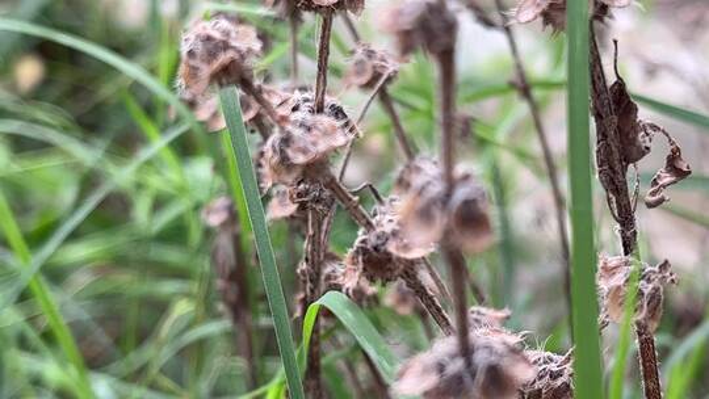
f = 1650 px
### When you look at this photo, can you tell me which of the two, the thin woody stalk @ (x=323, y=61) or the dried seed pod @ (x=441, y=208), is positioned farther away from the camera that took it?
the thin woody stalk

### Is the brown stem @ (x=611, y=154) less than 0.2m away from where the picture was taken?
no

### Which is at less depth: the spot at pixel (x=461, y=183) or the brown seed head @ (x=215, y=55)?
the spot at pixel (x=461, y=183)

